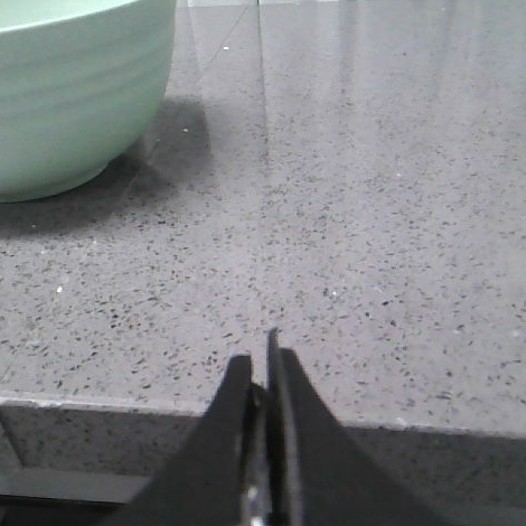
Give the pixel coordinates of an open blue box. open blue box not visible
At which pixel can you see a bowl, and how far away, in meters? x=24, y=101, 0.23 m
